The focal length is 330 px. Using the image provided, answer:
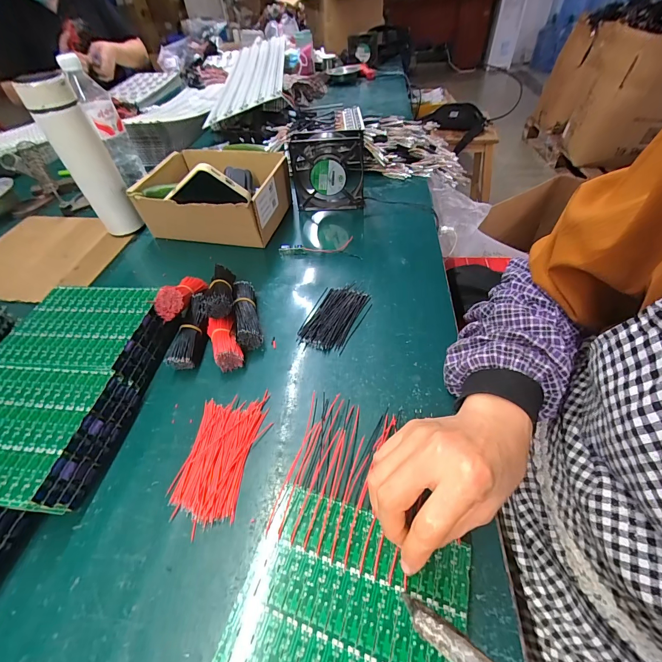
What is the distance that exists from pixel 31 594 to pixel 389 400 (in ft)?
1.081

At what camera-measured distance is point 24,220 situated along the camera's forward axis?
0.650 m

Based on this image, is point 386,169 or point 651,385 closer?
point 651,385

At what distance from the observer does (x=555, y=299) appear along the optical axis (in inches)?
12.94

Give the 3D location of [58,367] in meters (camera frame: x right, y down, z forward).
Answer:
(-0.279, 0.037, 0.340)

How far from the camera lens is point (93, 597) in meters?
0.251

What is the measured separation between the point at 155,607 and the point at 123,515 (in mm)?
81

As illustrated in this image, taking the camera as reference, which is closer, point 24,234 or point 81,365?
point 81,365

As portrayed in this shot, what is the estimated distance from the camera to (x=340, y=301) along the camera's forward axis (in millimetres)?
438

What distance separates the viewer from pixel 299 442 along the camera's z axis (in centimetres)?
32.0

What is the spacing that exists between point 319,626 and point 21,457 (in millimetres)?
273

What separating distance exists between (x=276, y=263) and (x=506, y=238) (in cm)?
97.8

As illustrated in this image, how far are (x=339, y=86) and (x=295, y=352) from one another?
1.218 meters

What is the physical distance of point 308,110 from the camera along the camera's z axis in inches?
37.56

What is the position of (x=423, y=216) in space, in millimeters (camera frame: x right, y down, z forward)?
(159, -195, 566)

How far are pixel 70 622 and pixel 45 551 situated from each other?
64mm

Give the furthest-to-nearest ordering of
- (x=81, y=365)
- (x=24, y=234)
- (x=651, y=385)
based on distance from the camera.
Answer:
(x=24, y=234) → (x=81, y=365) → (x=651, y=385)

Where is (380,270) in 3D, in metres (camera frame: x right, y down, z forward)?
(0.072, -0.089, 0.485)

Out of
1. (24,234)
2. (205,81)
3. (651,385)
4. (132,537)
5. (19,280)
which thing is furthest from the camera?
(205,81)

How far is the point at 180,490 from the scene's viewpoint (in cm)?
29.6

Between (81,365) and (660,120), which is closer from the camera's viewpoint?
(81,365)

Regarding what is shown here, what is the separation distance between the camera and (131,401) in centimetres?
35.5

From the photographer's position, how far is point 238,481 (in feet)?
0.978
